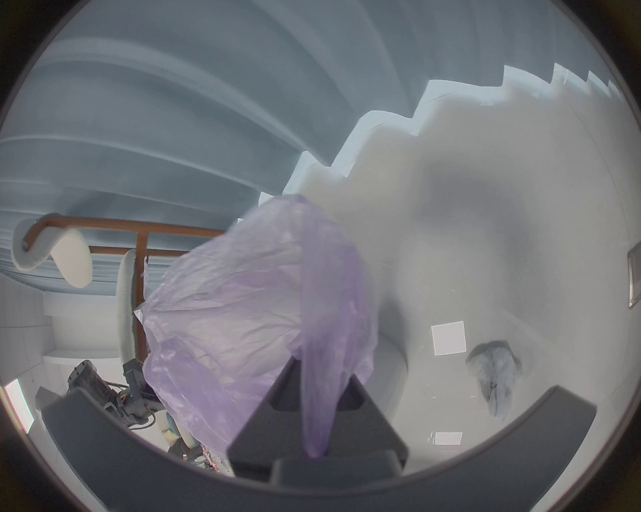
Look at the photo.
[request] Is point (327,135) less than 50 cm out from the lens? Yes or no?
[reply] yes
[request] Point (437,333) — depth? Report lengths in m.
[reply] 0.264 m
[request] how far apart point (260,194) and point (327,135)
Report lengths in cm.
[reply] 34.5 cm
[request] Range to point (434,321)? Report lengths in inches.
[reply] 10.7 in
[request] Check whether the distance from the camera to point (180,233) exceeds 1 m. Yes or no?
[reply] no
